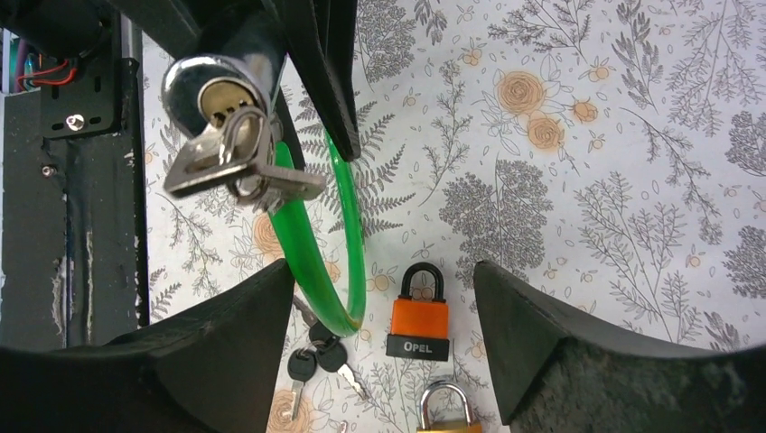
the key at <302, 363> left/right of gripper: left
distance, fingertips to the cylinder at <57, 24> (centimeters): 37
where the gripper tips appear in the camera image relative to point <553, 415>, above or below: above
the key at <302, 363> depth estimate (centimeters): 30
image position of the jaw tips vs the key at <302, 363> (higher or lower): higher
